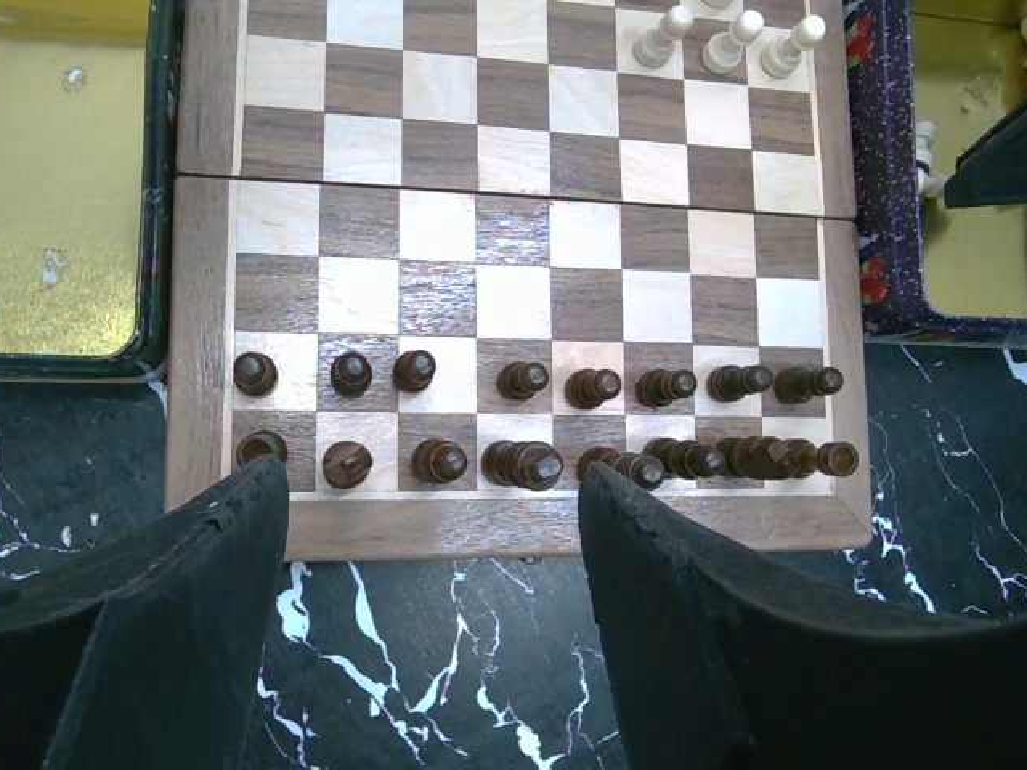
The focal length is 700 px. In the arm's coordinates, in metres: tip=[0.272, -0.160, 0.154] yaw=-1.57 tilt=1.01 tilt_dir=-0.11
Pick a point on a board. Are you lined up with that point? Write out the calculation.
Board: pixel (400, 252)
Spot straight below the gripper: (379, 474)
Offset right in the picture ≈ 0.006 m
Offset up in the picture ≈ 0.085 m
Picture right, in the arm's axes = (cos(yaw), sin(yaw)) = (cos(-1.57), sin(-1.57)) = (0.001, -1.000)
Picture up, in the arm's axes = (-sin(yaw), cos(yaw)) = (1.000, 0.001)
Move = offset right * picture right + offset up * picture up = 0.006 * (0.001, -1.000) + 0.085 * (1.000, 0.001) = (0.085, -0.006) m
Goal = tip + move = (0.272, -0.160) + (0.085, -0.006) = (0.357, -0.166) m
Distance to move = sqrt(0.085^2 + (-0.006)^2) = 0.085 m
Lined up (within 0.02 m)? 0.085 >= 0.02, so no
